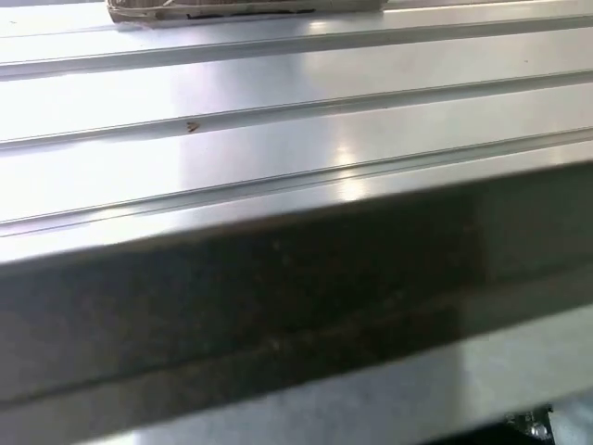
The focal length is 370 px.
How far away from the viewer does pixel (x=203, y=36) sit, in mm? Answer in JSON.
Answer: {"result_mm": 200}
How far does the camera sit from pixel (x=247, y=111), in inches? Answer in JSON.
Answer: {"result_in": 7.8}
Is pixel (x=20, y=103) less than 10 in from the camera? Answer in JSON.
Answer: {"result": true}
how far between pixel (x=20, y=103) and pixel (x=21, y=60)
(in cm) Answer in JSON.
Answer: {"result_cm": 2.3}
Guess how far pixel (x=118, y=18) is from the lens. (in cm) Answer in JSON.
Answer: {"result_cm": 19.0}
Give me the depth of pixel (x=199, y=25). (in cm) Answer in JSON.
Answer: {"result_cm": 20.0}
